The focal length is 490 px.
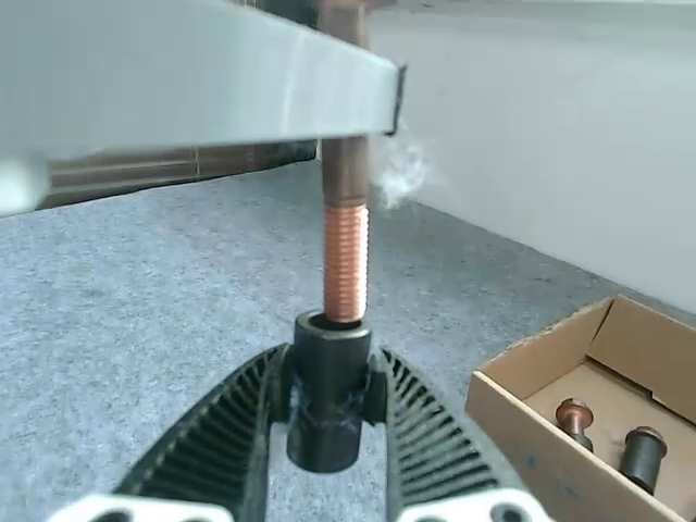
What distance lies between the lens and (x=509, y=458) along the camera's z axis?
0.259 meters

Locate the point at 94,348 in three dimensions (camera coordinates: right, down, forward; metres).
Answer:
(-0.188, 0.062, 0.349)

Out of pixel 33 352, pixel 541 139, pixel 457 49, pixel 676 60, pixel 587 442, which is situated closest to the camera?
pixel 587 442

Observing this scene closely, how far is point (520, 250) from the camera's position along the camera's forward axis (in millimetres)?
532

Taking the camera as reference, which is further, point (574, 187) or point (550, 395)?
point (574, 187)

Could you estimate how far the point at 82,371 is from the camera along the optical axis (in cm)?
32.7

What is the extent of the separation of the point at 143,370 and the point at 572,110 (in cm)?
43.5

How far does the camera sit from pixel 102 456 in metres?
0.268

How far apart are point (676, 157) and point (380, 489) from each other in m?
0.365

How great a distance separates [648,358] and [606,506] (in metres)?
0.145

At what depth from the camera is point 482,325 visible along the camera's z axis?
1.313ft

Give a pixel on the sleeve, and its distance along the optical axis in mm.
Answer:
[325, 408], 106 mm

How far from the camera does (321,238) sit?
0.535 metres

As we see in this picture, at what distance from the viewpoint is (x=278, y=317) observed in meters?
0.396

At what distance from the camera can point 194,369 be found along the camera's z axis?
33.5 cm

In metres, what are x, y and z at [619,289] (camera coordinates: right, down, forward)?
(0.246, 0.027, 0.468)

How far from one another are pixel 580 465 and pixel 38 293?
41.7 cm

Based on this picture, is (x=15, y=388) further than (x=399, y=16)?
No
